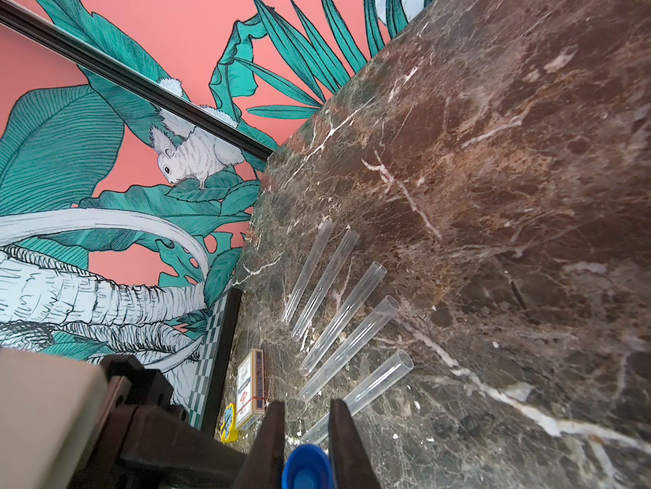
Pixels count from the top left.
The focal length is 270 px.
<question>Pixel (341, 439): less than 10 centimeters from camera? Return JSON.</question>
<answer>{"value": true}</answer>
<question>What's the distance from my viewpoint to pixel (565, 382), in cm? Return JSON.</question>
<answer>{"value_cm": 14.0}</answer>
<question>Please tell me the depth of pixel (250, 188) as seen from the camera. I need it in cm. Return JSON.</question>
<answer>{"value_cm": 77.4}</answer>
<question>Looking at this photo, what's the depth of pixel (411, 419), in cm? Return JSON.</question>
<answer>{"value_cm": 19.5}</answer>
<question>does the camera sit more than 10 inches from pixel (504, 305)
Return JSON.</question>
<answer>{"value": false}</answer>
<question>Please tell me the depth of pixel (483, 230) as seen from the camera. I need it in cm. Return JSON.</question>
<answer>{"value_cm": 19.7}</answer>
